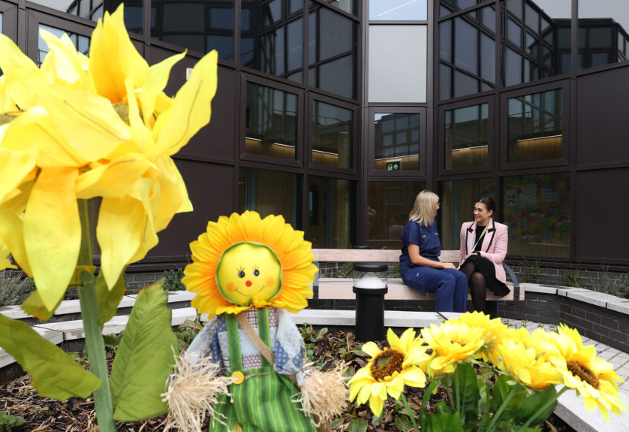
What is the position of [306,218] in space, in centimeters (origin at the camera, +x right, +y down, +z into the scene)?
(-14, 4, 780)

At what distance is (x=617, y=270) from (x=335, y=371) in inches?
273

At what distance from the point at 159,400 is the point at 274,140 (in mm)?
6960

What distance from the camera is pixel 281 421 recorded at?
3.94 ft

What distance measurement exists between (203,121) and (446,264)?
4.56m

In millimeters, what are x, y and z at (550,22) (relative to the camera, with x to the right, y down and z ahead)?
(3991, -3258, 7536)

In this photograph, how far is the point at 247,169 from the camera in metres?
7.07

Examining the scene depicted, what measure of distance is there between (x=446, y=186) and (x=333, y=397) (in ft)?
26.3

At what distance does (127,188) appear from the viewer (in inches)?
19.7

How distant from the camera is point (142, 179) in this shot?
511 mm

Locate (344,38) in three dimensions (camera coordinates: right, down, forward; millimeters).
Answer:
(573, -3433, 8587)

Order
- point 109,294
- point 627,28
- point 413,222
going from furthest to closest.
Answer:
point 627,28
point 413,222
point 109,294

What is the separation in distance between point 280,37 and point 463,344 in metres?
7.51

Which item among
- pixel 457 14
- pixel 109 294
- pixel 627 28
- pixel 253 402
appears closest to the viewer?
pixel 109 294

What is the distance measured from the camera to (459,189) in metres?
8.55

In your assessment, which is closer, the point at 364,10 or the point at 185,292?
the point at 185,292

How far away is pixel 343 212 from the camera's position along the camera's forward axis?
336 inches

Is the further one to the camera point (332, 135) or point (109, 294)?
point (332, 135)

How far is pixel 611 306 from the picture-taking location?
4866mm

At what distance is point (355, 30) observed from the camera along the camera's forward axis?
28.7ft

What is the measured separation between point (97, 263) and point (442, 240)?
20.9 feet

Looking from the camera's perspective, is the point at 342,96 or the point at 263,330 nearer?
the point at 263,330

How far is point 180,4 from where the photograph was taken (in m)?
6.42
